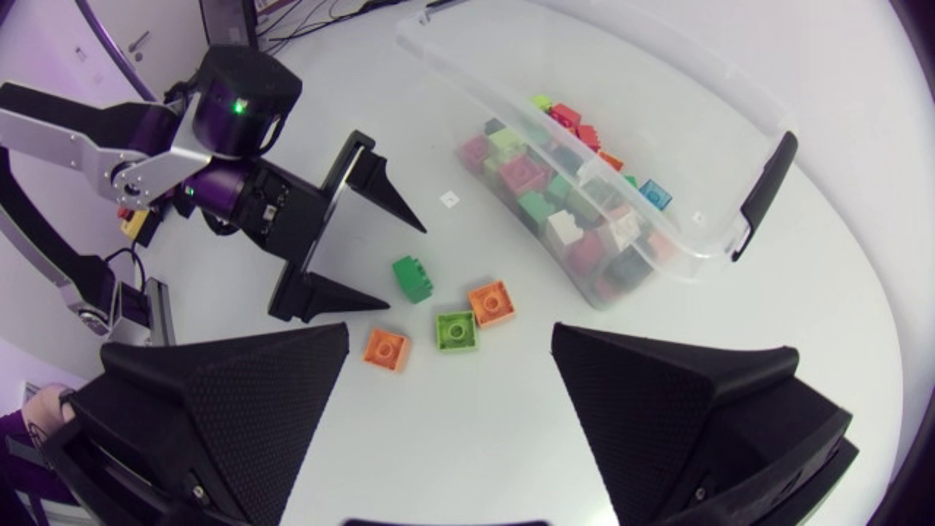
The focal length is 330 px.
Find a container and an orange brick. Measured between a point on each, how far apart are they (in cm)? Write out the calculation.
Container: pixel (550, 60), depth ≈ 32.1 cm
Orange brick: pixel (491, 304), depth ≈ 28.0 cm
Offset in the image plane ≈ 26.9 cm
Depth offset = 32.1 - 28.0 = 4.1 cm
Total distance = sqrt(offset in the image plane^2 + depth offset^2) = sqrt(26.9^2 + 4.1^2) = 27.2 cm
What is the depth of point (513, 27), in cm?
27.7
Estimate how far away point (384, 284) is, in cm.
32.0
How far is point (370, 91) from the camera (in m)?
0.481
